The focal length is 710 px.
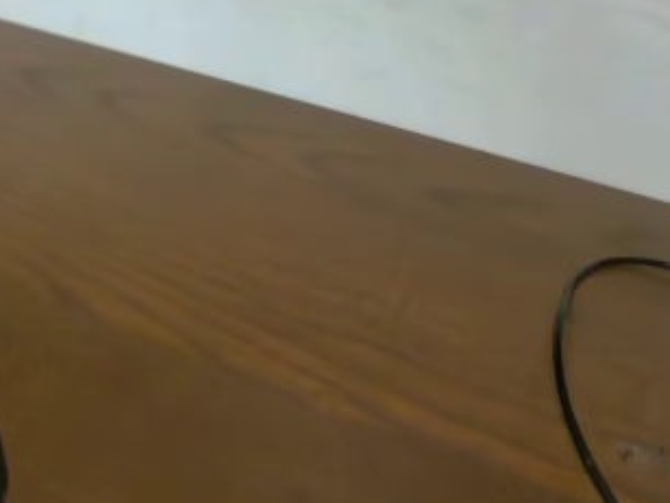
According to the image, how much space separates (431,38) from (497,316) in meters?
0.269

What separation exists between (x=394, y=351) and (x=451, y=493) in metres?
0.091

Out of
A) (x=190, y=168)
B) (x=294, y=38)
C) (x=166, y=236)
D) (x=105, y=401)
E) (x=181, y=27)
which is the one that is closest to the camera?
(x=105, y=401)

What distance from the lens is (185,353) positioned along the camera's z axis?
0.360 meters

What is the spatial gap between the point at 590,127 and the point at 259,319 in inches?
13.04

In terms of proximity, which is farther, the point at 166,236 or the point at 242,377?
the point at 166,236

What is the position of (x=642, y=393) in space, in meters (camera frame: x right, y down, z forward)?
(0.165, 0.075, 0.376)

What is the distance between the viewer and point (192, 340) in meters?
0.368

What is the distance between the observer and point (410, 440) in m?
0.329

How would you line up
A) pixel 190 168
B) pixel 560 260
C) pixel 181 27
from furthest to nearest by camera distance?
pixel 181 27
pixel 190 168
pixel 560 260

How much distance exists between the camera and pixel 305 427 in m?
0.329

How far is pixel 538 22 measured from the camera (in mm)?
538

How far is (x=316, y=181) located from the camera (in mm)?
529

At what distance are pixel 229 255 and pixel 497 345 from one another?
168mm

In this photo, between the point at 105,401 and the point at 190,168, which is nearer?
the point at 105,401

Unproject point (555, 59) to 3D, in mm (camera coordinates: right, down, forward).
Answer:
(174, -151, 547)

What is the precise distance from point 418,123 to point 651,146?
191 millimetres

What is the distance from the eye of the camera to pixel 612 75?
1.760ft

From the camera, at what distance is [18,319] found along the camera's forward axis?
0.365m

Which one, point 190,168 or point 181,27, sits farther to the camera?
point 181,27

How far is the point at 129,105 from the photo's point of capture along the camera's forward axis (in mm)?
605

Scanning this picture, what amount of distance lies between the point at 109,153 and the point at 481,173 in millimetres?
291

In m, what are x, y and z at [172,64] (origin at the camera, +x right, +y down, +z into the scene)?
(-0.159, -0.185, 0.691)
